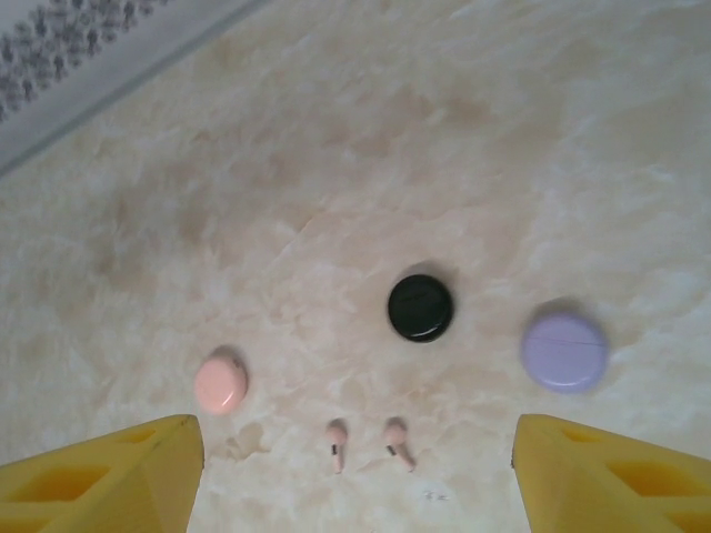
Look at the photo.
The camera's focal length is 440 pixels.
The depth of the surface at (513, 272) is 30 cm.
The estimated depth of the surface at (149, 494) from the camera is 7 cm.
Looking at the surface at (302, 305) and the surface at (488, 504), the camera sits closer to the surface at (488, 504).
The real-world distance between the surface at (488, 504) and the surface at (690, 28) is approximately 34 cm.
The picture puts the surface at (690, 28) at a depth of 29 cm.
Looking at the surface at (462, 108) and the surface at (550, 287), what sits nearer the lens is the surface at (550, 287).
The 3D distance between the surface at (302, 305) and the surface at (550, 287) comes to 19 cm.
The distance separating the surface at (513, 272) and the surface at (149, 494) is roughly 27 cm.
